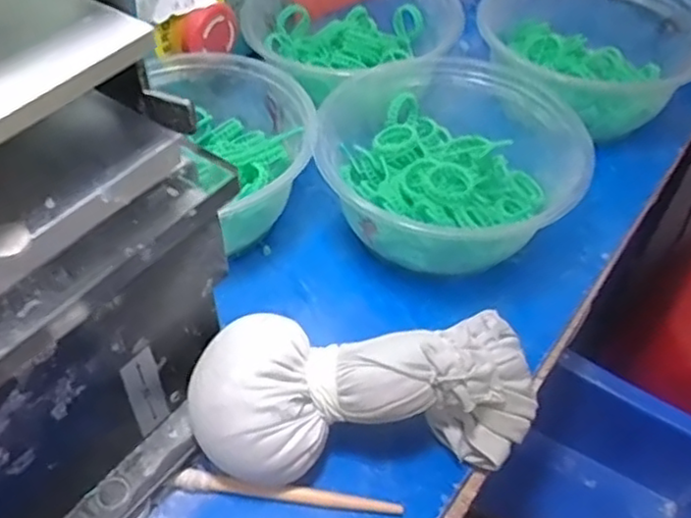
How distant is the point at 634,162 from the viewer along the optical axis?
431 millimetres

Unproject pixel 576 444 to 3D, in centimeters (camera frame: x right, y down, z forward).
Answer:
(14.7, 11.9, 44.7)

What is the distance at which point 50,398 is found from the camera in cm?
21.5

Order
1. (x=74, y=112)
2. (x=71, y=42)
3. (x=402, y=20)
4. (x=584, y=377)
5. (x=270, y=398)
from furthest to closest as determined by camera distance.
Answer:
(x=402, y=20), (x=584, y=377), (x=270, y=398), (x=74, y=112), (x=71, y=42)

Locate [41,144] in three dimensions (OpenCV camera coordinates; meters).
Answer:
(-0.090, -0.034, 0.198)

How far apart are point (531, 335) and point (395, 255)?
3.03 inches

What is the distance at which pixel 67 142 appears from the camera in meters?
0.201

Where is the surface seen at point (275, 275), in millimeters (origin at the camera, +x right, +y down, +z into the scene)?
(-38, 9, 363)

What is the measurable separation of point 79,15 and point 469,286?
23.5 centimetres

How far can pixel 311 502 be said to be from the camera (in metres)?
0.279

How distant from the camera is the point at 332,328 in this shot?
13.53 inches

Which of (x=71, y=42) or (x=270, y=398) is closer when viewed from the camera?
(x=71, y=42)

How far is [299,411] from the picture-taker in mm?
270

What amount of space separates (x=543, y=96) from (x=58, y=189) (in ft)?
0.888

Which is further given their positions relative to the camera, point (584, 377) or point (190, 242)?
point (584, 377)

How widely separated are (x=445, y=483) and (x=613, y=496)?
0.649 ft

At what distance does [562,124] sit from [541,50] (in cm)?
9.5

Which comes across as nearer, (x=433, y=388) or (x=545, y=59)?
(x=433, y=388)

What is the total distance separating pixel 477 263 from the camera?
346 millimetres

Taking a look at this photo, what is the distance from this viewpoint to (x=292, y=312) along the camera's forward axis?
346 millimetres

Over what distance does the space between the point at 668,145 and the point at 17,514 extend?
410mm

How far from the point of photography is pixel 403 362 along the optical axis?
0.270m

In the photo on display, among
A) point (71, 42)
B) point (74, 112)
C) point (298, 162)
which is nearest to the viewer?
point (71, 42)
